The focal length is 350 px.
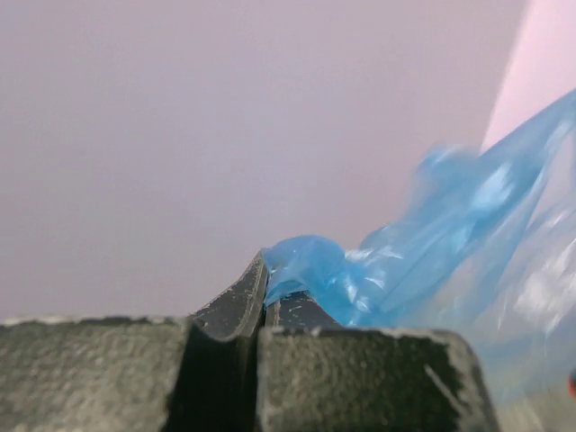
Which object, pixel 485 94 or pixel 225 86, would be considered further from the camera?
pixel 485 94

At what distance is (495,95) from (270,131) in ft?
1.80

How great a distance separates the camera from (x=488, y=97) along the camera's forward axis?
732 millimetres

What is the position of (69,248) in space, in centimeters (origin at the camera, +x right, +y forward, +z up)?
(-24.4, 39.2, -3.4)

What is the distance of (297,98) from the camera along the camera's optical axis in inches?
19.05

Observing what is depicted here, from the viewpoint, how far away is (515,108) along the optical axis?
68.9cm

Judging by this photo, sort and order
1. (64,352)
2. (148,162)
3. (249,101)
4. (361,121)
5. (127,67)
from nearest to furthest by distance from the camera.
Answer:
(64,352) → (127,67) → (148,162) → (249,101) → (361,121)

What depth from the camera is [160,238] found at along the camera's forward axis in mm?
452

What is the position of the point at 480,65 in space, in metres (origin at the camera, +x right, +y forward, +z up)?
(0.374, 0.674, 0.296)

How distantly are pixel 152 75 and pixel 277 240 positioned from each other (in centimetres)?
30.8

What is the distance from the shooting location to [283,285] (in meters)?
0.10

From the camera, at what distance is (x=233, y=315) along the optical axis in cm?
8.1

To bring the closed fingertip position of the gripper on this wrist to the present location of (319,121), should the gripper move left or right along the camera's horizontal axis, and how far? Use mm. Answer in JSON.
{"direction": "right", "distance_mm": 55}

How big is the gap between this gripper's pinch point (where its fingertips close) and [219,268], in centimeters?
39.9

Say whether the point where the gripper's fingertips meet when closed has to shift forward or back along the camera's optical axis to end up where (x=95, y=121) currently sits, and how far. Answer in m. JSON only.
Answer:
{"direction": "forward", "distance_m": 0.209}

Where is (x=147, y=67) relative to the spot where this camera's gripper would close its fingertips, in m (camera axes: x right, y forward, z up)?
(-0.139, 0.213, 0.174)

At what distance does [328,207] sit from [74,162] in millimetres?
387

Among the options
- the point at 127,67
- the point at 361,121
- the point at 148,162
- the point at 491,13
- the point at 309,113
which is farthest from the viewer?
the point at 491,13

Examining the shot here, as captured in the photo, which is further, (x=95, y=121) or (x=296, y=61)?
(x=296, y=61)

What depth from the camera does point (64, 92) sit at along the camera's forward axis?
333 millimetres

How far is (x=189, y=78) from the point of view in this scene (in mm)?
390

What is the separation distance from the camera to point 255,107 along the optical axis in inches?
17.82

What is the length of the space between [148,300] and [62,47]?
312mm

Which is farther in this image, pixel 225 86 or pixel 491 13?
pixel 491 13

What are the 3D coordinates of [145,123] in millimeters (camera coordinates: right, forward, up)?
(-155, 385, 104)

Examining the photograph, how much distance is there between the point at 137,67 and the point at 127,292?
273 mm

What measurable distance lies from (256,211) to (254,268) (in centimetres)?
41.0
